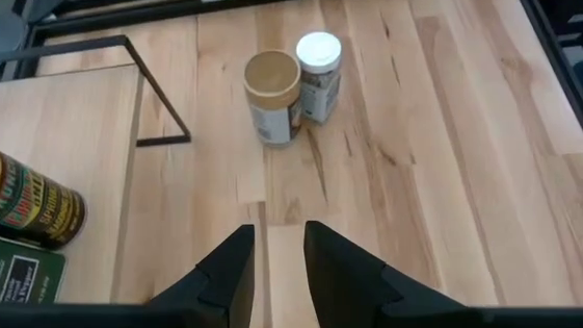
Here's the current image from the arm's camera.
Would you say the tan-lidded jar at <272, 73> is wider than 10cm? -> no
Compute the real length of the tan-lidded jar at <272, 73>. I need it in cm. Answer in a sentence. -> The physical length of the tan-lidded jar at <272, 73> comes to roughly 10.9cm.
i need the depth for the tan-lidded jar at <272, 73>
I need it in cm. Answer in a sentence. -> Relative to the camera, the tan-lidded jar at <272, 73> sits at a depth of 33.3cm.
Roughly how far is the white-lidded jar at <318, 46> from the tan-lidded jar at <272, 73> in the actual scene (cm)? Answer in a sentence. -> The distance of the white-lidded jar at <318, 46> from the tan-lidded jar at <272, 73> is about 5.7cm.
